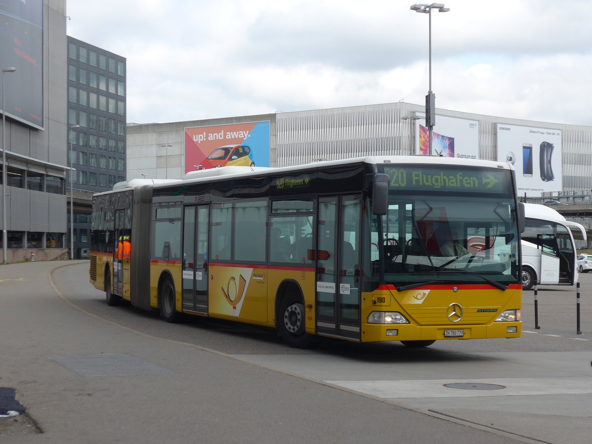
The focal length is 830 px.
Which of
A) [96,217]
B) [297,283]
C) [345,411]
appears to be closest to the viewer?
[345,411]

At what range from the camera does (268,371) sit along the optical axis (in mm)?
9945

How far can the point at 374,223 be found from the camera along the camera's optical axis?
1120 centimetres

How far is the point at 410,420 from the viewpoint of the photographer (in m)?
7.24

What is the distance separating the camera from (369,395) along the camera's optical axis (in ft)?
27.5

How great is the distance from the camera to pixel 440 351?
13.1m

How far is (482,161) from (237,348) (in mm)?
4793

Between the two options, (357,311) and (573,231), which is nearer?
(357,311)

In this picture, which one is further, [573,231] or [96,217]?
[573,231]

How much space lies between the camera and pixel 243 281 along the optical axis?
563 inches

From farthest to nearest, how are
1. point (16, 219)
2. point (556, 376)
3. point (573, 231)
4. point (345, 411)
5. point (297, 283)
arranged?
point (16, 219) → point (573, 231) → point (297, 283) → point (556, 376) → point (345, 411)

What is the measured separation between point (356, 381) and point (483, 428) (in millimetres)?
2867

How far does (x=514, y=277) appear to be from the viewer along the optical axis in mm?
11820

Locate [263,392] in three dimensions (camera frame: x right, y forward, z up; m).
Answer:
(-0.33, 8.55, -1.76)

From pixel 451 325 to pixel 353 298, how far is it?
139 centimetres

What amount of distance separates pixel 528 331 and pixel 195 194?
718 centimetres

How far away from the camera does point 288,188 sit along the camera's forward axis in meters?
13.2

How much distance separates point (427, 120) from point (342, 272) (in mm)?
16836

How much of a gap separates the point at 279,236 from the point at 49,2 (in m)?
62.5

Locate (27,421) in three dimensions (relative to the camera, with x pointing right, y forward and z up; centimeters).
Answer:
(-226, 701, -168)

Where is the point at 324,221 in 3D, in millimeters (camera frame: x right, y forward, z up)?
(417, 12195, 11)

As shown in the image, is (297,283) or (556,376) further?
(297,283)

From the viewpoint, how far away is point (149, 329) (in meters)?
16.2
